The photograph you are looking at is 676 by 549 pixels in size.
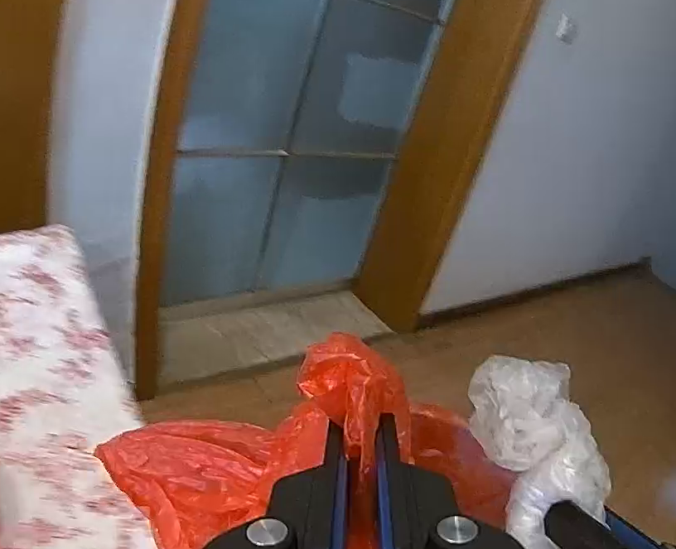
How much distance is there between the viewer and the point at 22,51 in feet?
2.17

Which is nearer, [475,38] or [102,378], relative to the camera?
[102,378]

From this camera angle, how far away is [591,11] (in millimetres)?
1457

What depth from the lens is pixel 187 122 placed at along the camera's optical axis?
1263mm

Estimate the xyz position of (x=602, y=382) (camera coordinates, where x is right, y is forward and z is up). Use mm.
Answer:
(1144, 1970, -457)

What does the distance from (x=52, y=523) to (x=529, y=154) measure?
1.81 m

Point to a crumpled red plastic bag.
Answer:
(200, 470)

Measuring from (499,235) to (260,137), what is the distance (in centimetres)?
100.6

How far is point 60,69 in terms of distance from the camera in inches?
28.98

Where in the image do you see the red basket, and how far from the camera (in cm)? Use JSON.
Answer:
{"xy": [432, 429], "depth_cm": 42.1}

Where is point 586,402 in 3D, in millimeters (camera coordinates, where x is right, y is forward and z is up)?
(982, 1815, -498)

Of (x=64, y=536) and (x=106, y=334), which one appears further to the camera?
(x=106, y=334)

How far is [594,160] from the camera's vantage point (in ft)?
6.68

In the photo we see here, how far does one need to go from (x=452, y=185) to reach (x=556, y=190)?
68.6 centimetres

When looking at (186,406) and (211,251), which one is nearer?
(186,406)

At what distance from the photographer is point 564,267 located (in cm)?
248.6

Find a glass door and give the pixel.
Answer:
(316, 56)

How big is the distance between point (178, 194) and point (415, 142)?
800 millimetres

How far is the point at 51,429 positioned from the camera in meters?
0.29

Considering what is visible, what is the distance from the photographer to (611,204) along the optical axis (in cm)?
242.9
